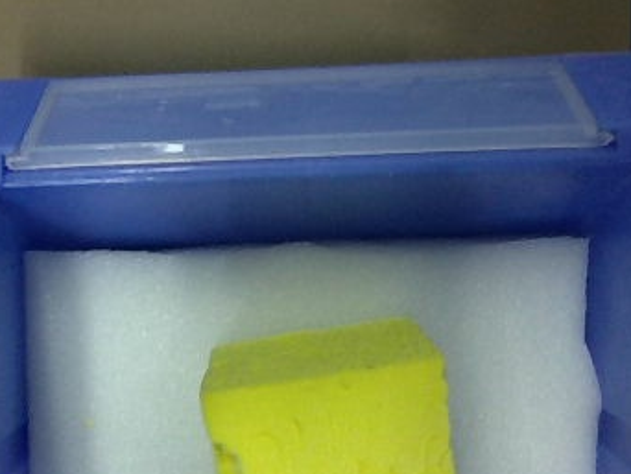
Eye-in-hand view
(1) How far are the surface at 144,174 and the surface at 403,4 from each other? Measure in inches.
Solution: About 4.7 inches apart.
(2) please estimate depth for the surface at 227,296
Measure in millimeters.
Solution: Estimated at 257 millimeters.
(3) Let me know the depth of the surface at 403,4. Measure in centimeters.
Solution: Depth: 29.0 centimeters.
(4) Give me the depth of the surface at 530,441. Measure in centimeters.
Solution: The depth is 26.2 centimeters.
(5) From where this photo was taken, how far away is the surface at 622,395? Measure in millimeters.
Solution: 246 millimeters or so.
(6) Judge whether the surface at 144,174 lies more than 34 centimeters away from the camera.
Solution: no
